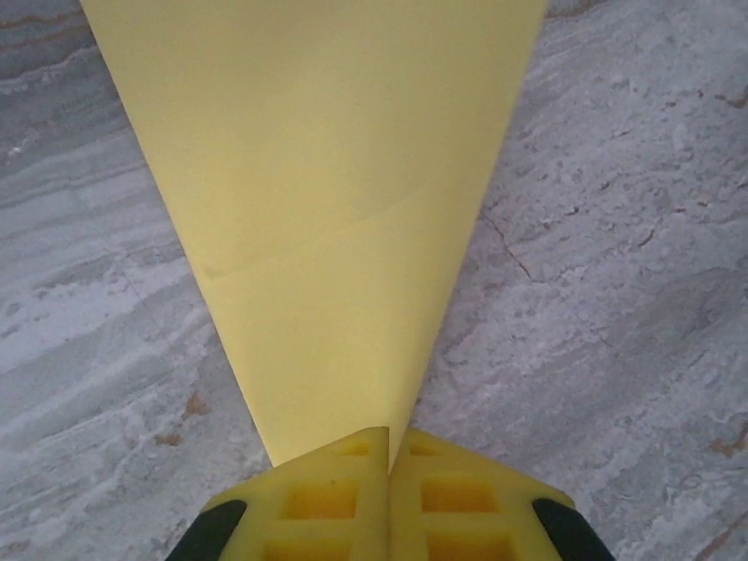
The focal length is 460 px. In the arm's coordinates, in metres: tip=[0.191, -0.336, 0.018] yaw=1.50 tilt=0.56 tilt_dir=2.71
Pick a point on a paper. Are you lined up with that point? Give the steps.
Paper: pixel (320, 137)
Where the gripper would land: (383, 449)
Error right in the picture ≈ -0.015 m
Error up in the picture ≈ 0.064 m
Picture right, in the arm's axes = (cos(yaw), sin(yaw)) = (cos(1.50), sin(1.50)) = (0.071, 0.997)
Picture up, in the arm's axes = (-sin(yaw), cos(yaw)) = (-0.997, 0.071)
Move = error right × picture right + error up × picture up = -0.015 × (0.071, 0.997) + 0.064 × (-0.997, 0.071) = (-0.065, -0.010) m
Goal = tip + move = (0.191, -0.336) + (-0.065, -0.010) = (0.126, -0.346) m
Distance to move = √((-0.065)² + (-0.010)²) = 0.066 m
Lined up (within 0.02 m)? 0.066 ≥ 0.02, so no
